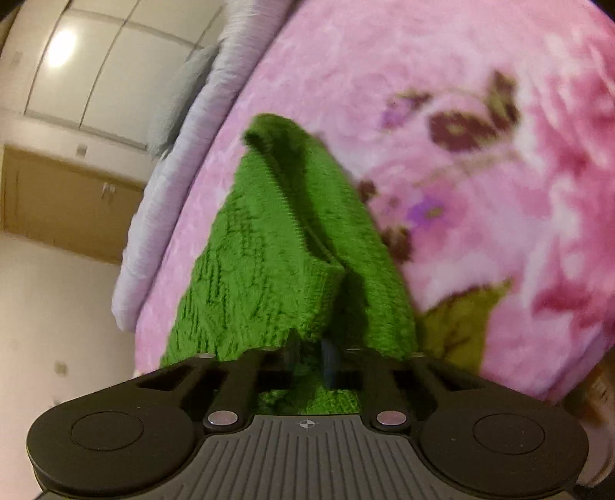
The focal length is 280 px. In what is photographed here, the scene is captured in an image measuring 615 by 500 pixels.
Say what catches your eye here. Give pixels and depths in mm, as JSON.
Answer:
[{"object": "pink floral blanket", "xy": [481, 96], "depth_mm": 118}]

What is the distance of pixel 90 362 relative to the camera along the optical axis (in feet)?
4.874

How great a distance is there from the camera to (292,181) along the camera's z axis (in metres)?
0.195

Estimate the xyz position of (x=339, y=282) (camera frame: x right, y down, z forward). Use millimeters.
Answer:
(19, 9, 138)

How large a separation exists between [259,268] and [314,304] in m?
0.075

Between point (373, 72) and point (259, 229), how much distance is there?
6.90 inches

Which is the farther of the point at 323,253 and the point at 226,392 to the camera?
the point at 323,253

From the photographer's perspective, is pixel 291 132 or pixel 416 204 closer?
pixel 416 204

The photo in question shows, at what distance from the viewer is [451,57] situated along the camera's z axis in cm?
13.8

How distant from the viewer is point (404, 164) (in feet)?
0.528

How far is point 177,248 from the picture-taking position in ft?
2.327

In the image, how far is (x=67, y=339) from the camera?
1.458 meters

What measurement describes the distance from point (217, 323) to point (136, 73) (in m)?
1.949

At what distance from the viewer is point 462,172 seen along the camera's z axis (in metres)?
0.126

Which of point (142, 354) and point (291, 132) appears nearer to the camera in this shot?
point (291, 132)

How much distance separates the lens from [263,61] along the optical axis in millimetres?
564

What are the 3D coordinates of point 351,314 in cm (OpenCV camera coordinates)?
(2.4, 2.4, 13.5)

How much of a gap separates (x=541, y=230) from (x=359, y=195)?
111mm
